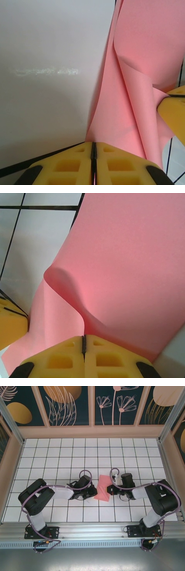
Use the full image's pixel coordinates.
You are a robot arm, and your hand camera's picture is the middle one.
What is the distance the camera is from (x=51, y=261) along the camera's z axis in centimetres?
13.5

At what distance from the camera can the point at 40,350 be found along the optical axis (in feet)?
0.41

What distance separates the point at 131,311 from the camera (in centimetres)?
8.7

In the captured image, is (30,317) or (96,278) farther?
(30,317)

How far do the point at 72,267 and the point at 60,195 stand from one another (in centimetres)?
7.0

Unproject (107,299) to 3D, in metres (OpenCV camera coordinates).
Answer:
(0.009, 0.008, 0.097)

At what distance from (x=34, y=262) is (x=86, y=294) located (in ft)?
0.24

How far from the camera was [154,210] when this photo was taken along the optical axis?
0.09 meters

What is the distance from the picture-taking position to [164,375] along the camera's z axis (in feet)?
0.24

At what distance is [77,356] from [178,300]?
0.166 feet

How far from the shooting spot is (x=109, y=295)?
9.6 cm

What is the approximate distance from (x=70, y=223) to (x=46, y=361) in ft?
0.33

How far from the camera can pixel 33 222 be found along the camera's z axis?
6.32 inches

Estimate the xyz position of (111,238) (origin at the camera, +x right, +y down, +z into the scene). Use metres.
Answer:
(0.011, -0.028, 0.100)

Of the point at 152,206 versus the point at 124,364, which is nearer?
the point at 124,364

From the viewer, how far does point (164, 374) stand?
7.4cm

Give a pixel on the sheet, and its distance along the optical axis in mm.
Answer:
(148, 258), 85 mm

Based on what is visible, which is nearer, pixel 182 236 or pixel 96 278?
pixel 182 236
